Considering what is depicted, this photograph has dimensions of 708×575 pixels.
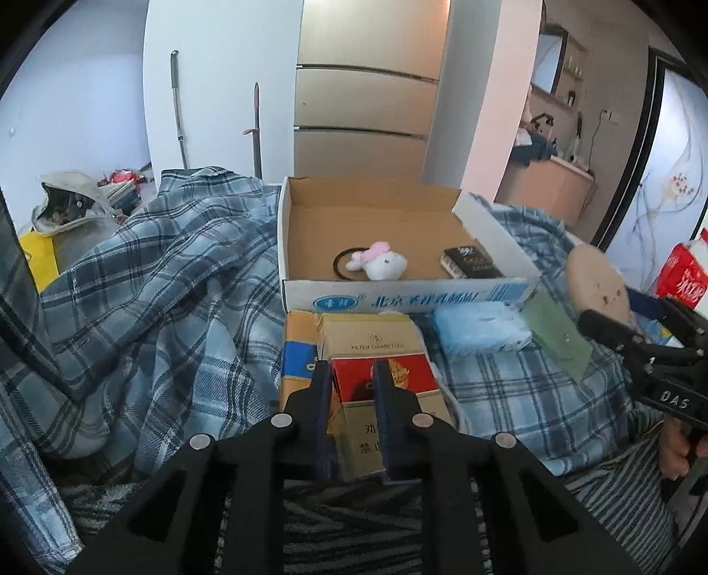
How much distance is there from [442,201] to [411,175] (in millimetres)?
789

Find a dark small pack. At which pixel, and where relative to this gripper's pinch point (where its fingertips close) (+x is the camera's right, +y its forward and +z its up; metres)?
(469, 264), offset (0.110, 0.112, 0.067)

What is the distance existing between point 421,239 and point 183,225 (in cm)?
26.7

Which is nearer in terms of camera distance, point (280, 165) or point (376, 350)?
point (376, 350)

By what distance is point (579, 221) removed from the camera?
1358 mm

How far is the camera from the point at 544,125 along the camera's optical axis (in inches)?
45.24

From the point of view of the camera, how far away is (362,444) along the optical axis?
10.5 centimetres

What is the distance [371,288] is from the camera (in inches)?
7.35

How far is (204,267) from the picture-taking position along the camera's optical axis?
0.194 metres

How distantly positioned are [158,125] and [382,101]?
1273 millimetres

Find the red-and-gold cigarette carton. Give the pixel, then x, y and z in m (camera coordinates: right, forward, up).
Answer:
(354, 374), at (0.000, 0.127, -0.036)

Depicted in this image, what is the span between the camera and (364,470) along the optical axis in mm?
97

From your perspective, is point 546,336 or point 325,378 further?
point 546,336

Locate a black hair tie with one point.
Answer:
[341,266]

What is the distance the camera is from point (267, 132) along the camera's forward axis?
122.8 cm

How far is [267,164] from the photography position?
4.492 ft

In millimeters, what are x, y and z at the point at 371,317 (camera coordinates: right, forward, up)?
(10, 160, -11)

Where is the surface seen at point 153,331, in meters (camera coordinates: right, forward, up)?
(-0.145, 0.156, -0.024)

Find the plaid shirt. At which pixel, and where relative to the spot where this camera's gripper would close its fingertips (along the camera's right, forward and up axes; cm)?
[155,310], offset (-14.4, 2.8, 2.6)

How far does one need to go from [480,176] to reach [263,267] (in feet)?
4.181

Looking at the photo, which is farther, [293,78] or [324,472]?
[293,78]

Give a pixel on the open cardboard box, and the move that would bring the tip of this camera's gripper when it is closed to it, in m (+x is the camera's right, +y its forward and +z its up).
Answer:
(399, 297), offset (0.034, 0.068, 0.036)
